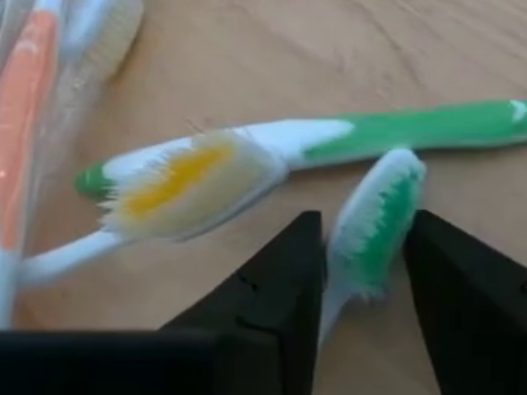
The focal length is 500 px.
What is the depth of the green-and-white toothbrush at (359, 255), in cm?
10.7
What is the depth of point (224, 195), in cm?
9.9
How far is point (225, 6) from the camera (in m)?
0.139
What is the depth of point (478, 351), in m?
0.071
